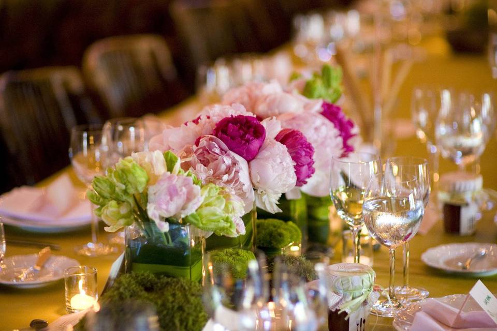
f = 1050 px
Of the wine glass at (423, 179) and the small glass jar at (459, 201), the lower depth value goes to the wine glass.
Along the optical axis, the point at (58, 207) is offset behind the glass votive cup at (80, 288) by 0.37 metres.
Seen from the camera, of the point at (373, 130) and the point at (290, 168) the further one is the point at (373, 130).
The segment joining the small glass jar at (459, 201) and the wine glass at (423, 179) has a length of 0.34 metres.
The depth of the jar lid at (350, 279) is 1.30 metres.
